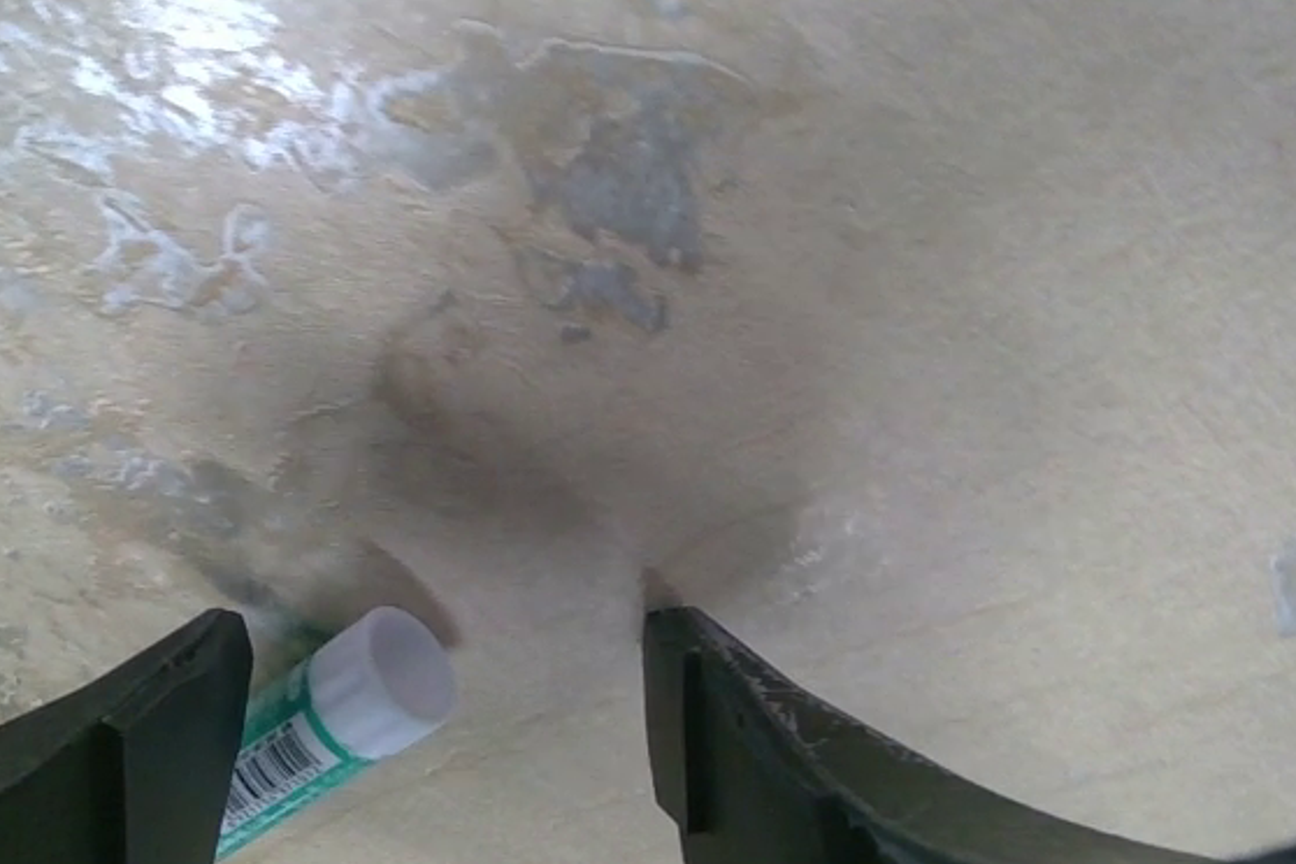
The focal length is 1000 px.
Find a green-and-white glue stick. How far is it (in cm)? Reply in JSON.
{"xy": [335, 723], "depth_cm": 14.6}
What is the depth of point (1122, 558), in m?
0.14
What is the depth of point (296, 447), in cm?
14.3
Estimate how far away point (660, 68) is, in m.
0.11
